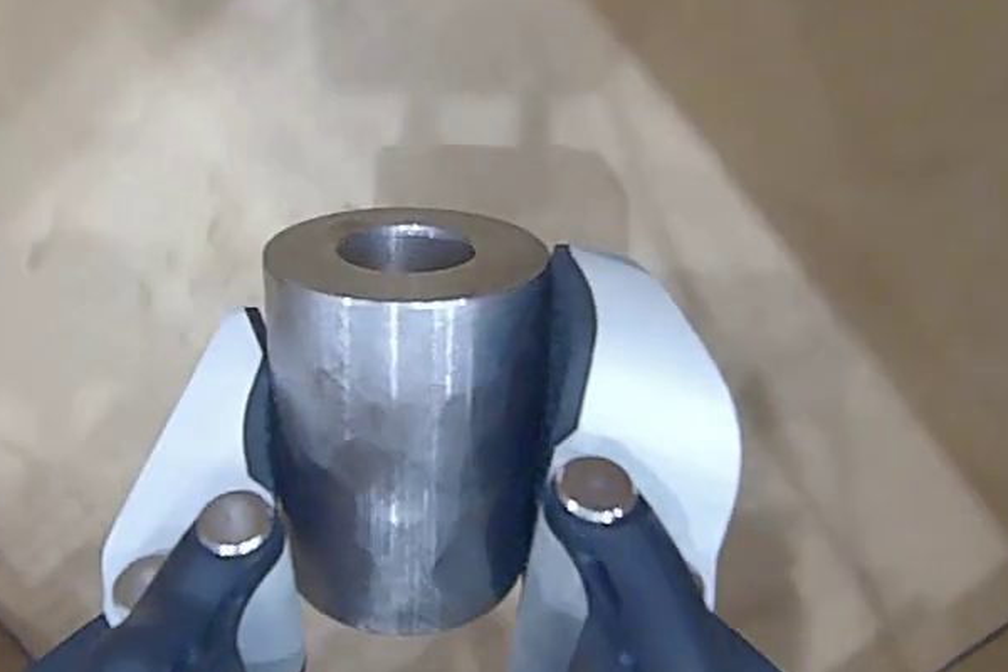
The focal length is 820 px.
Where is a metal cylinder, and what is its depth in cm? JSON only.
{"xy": [405, 325], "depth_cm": 9.3}
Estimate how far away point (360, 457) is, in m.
0.098
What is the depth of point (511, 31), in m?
0.175
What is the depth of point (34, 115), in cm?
18.8
